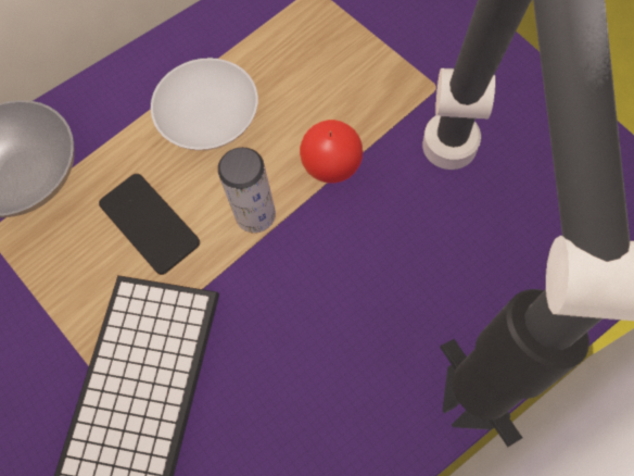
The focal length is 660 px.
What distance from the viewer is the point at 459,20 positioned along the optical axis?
3.165 ft

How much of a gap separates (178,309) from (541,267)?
44.8cm

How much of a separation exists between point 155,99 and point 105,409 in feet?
1.339

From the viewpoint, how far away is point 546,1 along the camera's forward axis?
41.5 centimetres

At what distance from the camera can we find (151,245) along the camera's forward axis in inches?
32.91

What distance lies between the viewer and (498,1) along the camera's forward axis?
526 mm

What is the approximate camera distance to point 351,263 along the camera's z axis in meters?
0.826

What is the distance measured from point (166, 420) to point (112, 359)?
3.93 inches

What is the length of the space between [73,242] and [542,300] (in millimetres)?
604

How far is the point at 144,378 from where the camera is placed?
762 millimetres

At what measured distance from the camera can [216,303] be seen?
80.5 centimetres

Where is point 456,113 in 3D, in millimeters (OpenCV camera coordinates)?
(162, -144, 762)

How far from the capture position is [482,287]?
80.7cm

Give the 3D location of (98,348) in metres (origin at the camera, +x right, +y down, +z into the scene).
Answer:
(-0.261, 0.131, 0.781)

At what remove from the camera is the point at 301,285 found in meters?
0.818

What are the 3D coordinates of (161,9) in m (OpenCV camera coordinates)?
(-0.310, -0.455, 1.303)

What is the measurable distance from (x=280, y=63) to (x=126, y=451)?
1.828 feet

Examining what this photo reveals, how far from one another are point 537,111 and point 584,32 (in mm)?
511
